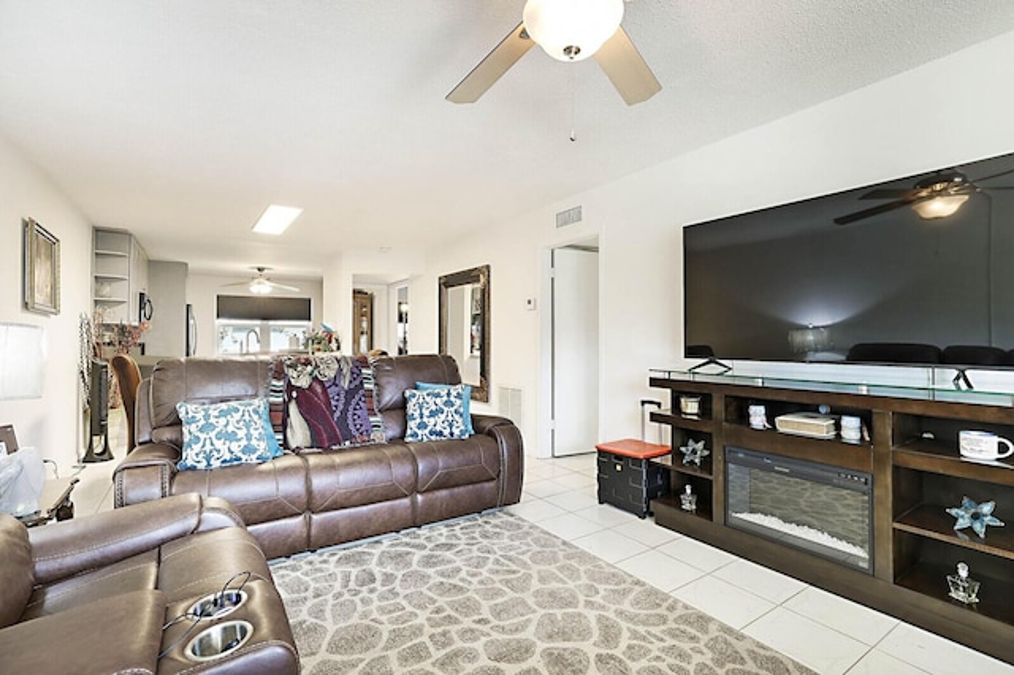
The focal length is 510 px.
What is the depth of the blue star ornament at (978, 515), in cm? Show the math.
Opposite edges: (953, 527), (996, 507)
True size: about 19.6 cm
Size in the image = sqrt((996 - 953)^2 + (527 - 507)^2) = 47 px
Depth = focal length * true size / size in the image = 510 * 19.6 / 47 = 212.7 cm
